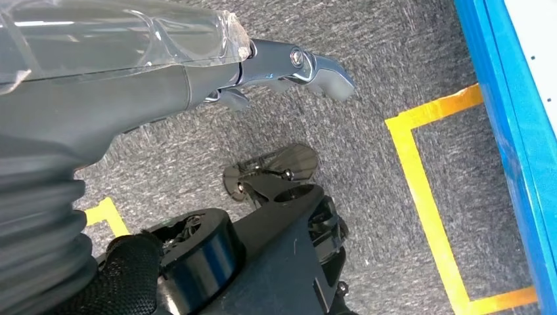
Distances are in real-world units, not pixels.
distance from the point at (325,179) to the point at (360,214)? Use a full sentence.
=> From the point at (325,179) to the point at (360,214) it is 8.1 centimeters.
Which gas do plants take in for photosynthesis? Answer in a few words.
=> Carbon dioxide
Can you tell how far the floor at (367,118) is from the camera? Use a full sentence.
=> In this image, the depth of the floor at (367,118) is roughly 43.2 centimeters.
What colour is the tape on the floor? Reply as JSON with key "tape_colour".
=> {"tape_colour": "yellow"}
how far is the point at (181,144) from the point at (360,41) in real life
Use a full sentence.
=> From the point at (360,41) to the point at (181,144) it is 32.8 centimeters.
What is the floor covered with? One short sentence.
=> The floor is covered with grey carpet.
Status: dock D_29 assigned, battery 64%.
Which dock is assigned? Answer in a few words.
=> Dock D_29
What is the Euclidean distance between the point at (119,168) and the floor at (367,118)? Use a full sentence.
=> The point at (119,168) and the floor at (367,118) are 43.0 centimeters apart.
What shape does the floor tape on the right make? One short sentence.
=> It makes an angular bracket shape with straight sides.
